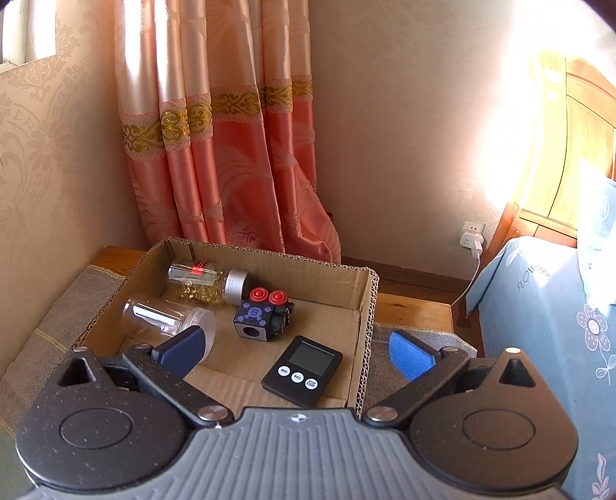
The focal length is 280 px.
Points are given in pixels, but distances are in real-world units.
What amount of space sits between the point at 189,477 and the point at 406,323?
13.06 inches

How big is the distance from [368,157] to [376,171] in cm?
5.8

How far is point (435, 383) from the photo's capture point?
6.7cm

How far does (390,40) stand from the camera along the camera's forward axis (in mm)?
622

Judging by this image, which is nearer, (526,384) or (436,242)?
(526,384)

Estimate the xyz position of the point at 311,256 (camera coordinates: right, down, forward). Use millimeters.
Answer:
(40, -23, 839)

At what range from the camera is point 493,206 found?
85.2 centimetres

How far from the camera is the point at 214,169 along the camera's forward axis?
1.564ft

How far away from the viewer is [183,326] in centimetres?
24.5

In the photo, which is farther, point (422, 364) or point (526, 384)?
point (422, 364)

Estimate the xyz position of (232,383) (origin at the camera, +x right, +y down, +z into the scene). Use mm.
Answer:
(-63, 114, 253)

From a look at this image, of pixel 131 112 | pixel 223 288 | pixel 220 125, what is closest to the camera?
pixel 223 288

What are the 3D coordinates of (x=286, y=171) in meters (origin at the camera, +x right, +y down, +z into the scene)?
(-0.028, -0.220, 0.659)

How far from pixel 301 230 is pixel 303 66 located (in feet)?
1.526

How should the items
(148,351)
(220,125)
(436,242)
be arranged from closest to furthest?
1. (148,351)
2. (220,125)
3. (436,242)

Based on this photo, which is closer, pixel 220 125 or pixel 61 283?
pixel 61 283

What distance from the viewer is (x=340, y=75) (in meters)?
0.729

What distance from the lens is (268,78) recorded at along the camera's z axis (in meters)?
0.521

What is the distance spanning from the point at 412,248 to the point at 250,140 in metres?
0.766

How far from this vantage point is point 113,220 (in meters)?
0.455

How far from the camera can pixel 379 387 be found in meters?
0.267

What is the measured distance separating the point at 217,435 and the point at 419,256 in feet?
3.726

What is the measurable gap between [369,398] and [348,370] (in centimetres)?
3.8
